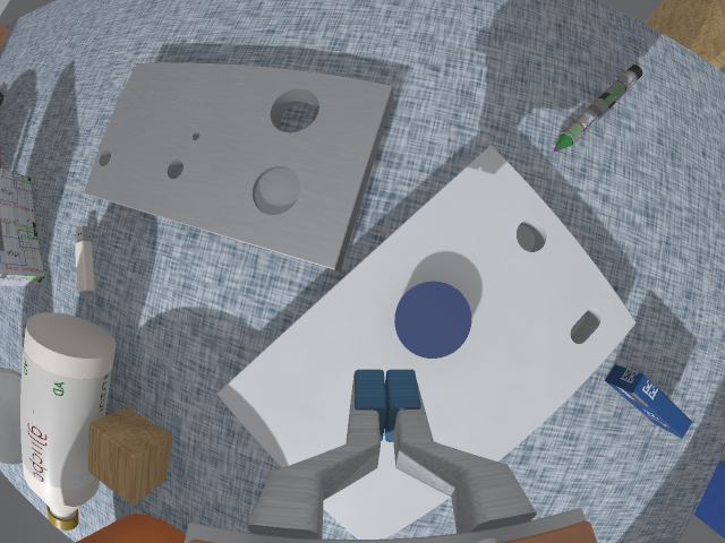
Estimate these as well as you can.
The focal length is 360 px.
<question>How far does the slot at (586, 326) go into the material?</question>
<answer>approximately 0.019 m</answer>
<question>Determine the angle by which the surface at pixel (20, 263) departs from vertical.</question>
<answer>approximately 0 degrees</answer>
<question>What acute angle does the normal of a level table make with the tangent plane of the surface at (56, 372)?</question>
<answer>approximately 52 degrees</answer>
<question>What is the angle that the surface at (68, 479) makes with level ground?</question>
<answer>approximately 59 degrees</answer>
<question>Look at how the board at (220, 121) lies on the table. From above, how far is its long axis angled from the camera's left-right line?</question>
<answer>approximately 17 degrees</answer>
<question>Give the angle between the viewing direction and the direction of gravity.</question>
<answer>approximately 7 degrees</answer>
